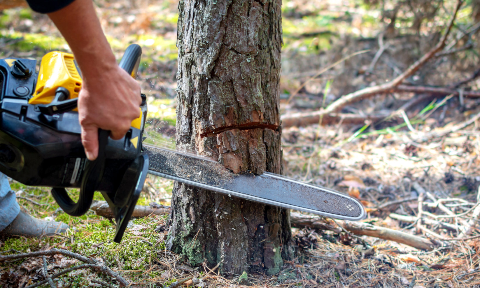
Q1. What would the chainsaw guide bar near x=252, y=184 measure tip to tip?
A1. 403 millimeters

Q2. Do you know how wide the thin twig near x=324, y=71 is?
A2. 9 millimeters

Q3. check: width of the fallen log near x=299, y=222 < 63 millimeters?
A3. yes

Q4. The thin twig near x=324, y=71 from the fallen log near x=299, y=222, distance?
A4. 442 millimeters

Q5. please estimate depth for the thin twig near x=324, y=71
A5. 966 millimeters

